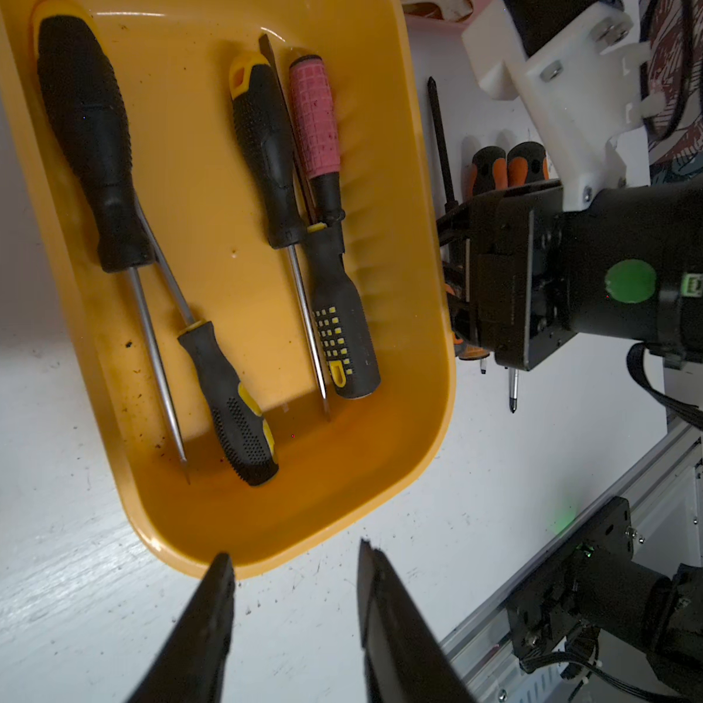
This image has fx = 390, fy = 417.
**The black-handled screwdriver at [86, 111] is the target. How far do I shift sideways and vertically to align, in inches? Reply in plain English.**
About 3.2 inches to the left and 3.7 inches up.

**Would the black-handled screwdriver at [86, 111] remain out ahead of the end effector after it moves 2.1 inches forward?**
Yes.

